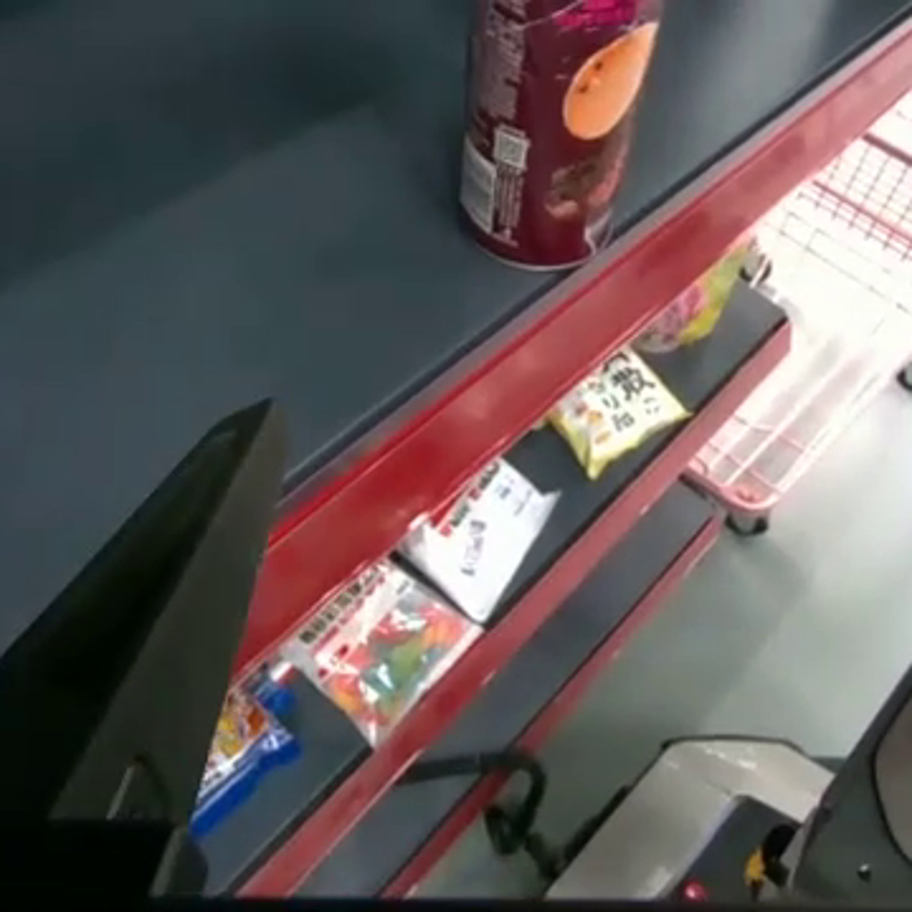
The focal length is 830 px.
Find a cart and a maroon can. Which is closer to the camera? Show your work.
Cart: at (882, 239), depth ≈ 85.4 cm
Maroon can: at (561, 51), depth ≈ 26.5 cm
Depths: 26.5 < 85.4
Closer to the camera: maroon can
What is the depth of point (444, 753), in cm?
101.5
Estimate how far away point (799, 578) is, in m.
1.37
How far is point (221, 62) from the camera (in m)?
0.39
